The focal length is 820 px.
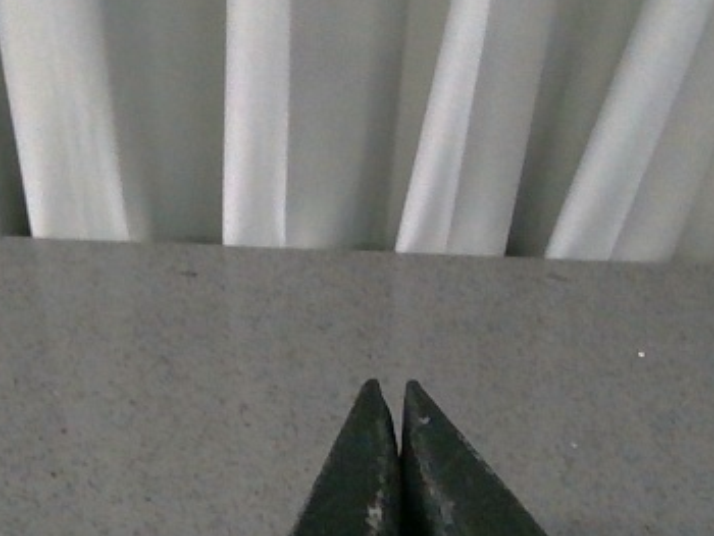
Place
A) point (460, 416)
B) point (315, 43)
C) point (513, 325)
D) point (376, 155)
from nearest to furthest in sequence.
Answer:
point (460, 416) < point (315, 43) < point (513, 325) < point (376, 155)

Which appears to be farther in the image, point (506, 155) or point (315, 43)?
point (506, 155)

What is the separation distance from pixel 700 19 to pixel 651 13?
0.030 metres

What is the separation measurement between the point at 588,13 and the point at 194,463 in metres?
0.393

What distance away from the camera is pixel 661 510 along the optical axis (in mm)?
459

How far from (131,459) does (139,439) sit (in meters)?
0.016

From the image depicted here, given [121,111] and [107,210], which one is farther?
[107,210]

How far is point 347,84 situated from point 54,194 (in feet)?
0.798

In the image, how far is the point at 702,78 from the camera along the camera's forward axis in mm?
570

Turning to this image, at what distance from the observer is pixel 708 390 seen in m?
0.543

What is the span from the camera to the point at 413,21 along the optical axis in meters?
0.563

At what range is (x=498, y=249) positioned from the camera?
25.91 inches

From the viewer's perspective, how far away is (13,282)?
588 mm

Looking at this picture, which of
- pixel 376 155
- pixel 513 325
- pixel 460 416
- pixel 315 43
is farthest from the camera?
pixel 376 155

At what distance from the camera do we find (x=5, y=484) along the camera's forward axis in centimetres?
43.4

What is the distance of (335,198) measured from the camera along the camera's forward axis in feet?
2.072

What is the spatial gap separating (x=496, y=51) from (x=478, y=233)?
0.155 metres

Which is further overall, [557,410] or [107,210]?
[107,210]

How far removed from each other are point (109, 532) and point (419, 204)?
33.3cm

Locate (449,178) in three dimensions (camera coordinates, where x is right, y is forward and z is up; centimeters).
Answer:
(6.8, 60.9, 6.7)

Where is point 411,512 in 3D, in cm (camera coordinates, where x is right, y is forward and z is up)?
(0.5, 8.4, -2.5)

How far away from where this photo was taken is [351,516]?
75 mm

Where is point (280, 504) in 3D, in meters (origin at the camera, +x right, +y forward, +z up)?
(-0.042, 0.440, -0.127)
